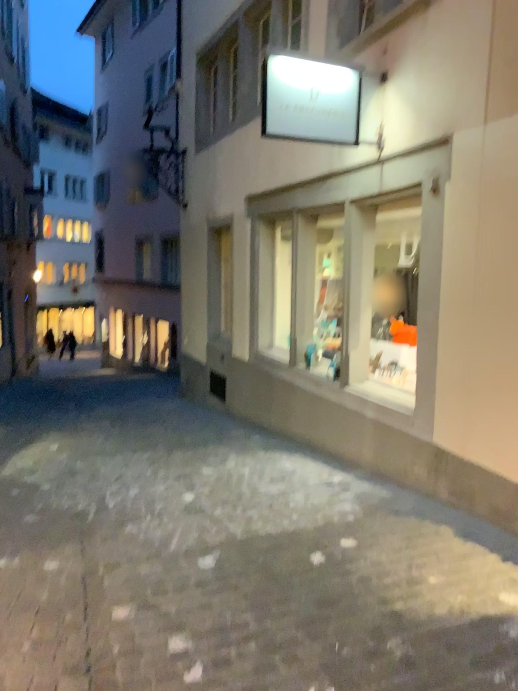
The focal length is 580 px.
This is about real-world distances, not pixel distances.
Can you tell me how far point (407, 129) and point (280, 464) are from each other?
2.87 meters

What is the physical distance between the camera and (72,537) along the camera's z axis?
11.3 ft

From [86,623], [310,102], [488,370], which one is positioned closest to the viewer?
[86,623]

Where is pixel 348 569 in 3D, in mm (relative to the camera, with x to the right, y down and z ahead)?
(452, 1162, 2887)

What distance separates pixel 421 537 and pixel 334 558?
57 cm

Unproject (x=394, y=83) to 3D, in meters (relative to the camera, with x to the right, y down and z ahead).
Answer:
(1.04, -1.93, 4.38)

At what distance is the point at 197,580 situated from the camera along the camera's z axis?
283 centimetres

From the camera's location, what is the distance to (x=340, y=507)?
381cm

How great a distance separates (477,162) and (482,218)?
1.19ft

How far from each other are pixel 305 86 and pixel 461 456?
282 centimetres

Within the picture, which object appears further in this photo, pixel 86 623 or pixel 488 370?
pixel 488 370

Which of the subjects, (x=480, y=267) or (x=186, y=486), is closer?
(x=480, y=267)

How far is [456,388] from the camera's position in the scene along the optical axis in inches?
151

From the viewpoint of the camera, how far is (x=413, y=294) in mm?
4461

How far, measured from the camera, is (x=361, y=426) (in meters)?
5.00

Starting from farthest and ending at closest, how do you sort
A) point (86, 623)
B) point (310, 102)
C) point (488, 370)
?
point (310, 102) → point (488, 370) → point (86, 623)

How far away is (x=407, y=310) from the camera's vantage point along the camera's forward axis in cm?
457

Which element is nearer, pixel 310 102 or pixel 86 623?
pixel 86 623

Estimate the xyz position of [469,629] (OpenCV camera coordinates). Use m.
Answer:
(0.85, 1.17, 2.32)

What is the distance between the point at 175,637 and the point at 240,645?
0.90 feet

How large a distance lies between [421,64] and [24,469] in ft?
14.4

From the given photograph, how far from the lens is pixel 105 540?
3.38 meters

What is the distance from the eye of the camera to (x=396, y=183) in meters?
4.35
